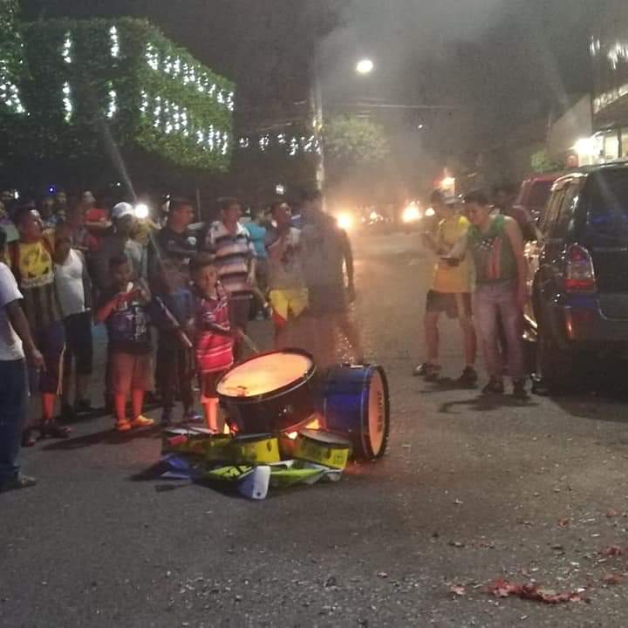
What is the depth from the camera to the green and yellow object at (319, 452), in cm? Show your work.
Edge pixels: (296, 440), (350, 455)
True size across the view: about 34.4 cm
Apparent size = sqrt((350 - 296)^2 + (455 - 440)^2) = 56 px
Focal length: about 1110 px
Distance from the camera = focal length * true size / apparent size = 1110 * 34.4 / 56 = 681.9 cm
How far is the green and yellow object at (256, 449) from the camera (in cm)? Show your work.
Edge pixels: (232, 450), (279, 448)
True size across the view: about 28.5 cm
Apparent size = sqrt((279 - 232)^2 + (450 - 448)^2) = 47 px
Distance from the camera = focal length * true size / apparent size = 1110 * 28.5 / 47 = 673.1 cm
